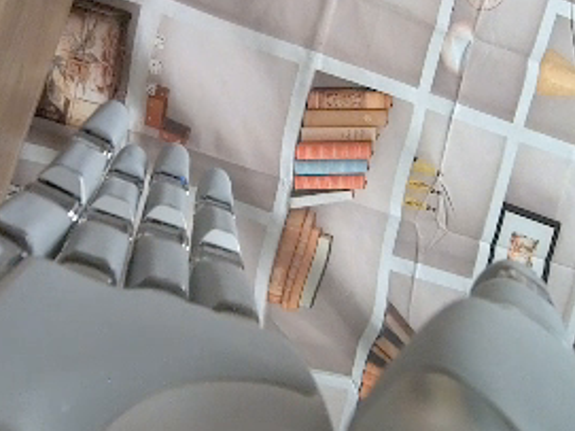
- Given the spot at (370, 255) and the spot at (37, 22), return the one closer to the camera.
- The spot at (37, 22).
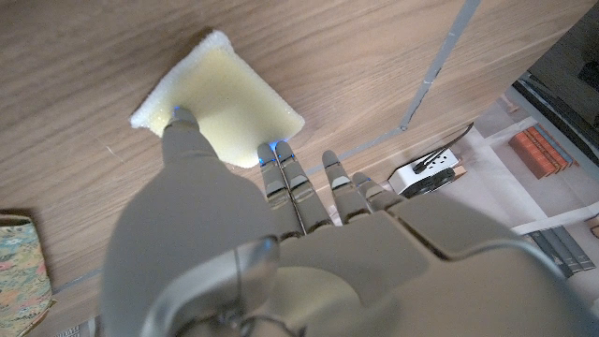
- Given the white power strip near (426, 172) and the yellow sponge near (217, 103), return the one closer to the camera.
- The yellow sponge.
